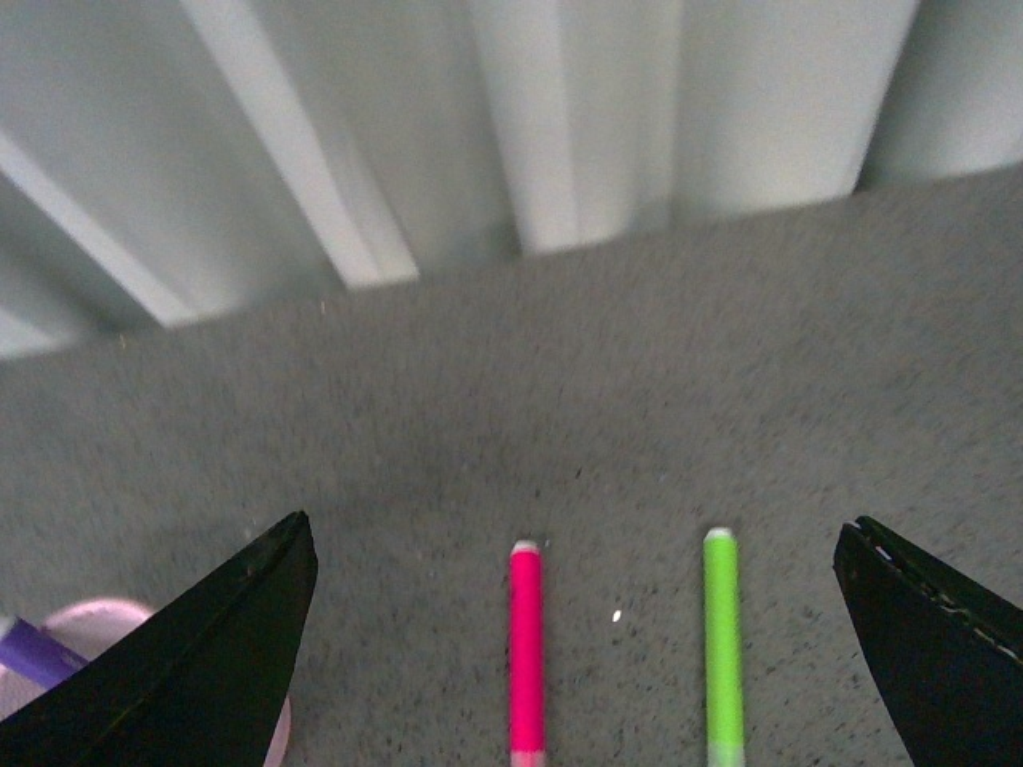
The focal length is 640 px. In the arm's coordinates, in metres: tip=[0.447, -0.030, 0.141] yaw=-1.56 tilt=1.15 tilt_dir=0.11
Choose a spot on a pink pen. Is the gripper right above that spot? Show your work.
Pink pen: pixel (528, 579)
Spot straight below the gripper: (629, 735)
Error right in the picture ≈ -0.044 m
Error up in the picture ≈ 0.070 m
Picture right, in the arm's axes = (cos(yaw), sin(yaw)) = (cos(-1.56), sin(-1.56)) = (0.011, -1.000)
Picture up, in the arm's axes = (-sin(yaw), cos(yaw)) = (1.000, 0.011)
Move = error right × picture right + error up × picture up = -0.044 × (0.011, -1.000) + 0.070 × (1.000, 0.011) = (0.070, 0.045) m
Target = tip + move = (0.447, -0.030) + (0.070, 0.045) = (0.517, 0.015) m
Distance to move = √(0.070² + 0.045²) = 0.083 m
Lined up (within 0.02 m)? 0.083 ≥ 0.02, so no
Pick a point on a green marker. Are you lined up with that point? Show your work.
Green marker: pixel (726, 739)
Spot straight below the gripper: (629, 735)
Error right in the picture ≈ 0.042 m
Error up in the picture ≈ -0.003 m
Picture right, in the arm's axes = (cos(yaw), sin(yaw)) = (cos(-1.56), sin(-1.56)) = (0.011, -1.000)
Picture up, in the arm's axes = (-sin(yaw), cos(yaw)) = (1.000, 0.011)
Move = error right × picture right + error up × picture up = 0.042 × (0.011, -1.000) + (-0.003) × (1.000, 0.011) = (-0.003, -0.042) m
Target = tip + move = (0.447, -0.030) + (-0.003, -0.042) = (0.444, -0.072) m
Distance to move = √((-0.003)² + (-0.042)²) = 0.042 m
Lined up (within 0.02 m)? 0.042 ≥ 0.02, so no
